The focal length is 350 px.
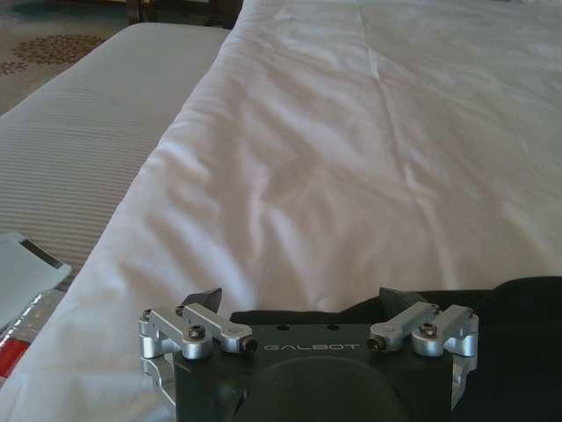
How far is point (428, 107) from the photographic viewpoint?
49.6 centimetres

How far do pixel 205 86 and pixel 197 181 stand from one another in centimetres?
25.0

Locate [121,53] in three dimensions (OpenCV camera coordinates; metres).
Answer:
(-0.502, -0.506, 1.067)

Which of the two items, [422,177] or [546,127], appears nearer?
[422,177]

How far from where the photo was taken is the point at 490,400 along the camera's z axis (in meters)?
0.20

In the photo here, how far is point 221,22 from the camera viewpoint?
2714mm

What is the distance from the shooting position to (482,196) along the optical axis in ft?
1.22

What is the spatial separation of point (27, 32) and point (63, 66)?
0.75 m

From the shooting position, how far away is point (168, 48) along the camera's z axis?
1119 millimetres

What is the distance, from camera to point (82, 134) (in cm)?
71.5

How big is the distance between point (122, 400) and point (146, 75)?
3.109 feet

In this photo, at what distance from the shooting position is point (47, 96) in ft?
2.73

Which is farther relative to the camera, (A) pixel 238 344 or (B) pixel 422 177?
(B) pixel 422 177

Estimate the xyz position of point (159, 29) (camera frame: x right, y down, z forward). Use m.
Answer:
(-0.454, -0.684, 1.260)

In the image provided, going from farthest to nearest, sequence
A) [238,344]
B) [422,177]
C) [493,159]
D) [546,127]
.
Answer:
[546,127] → [493,159] → [422,177] → [238,344]

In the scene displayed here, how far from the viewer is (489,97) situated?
22.01 inches

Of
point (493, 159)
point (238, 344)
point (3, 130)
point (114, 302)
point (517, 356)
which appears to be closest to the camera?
point (238, 344)

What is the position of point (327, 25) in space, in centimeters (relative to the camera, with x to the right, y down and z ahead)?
(10.3, -44.0, 79.3)

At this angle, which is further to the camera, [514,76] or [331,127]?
[514,76]

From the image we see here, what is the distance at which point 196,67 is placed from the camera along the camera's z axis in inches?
40.08

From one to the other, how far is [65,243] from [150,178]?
0.755 ft

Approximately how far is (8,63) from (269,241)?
2.51 meters

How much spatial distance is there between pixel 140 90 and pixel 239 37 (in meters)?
0.31
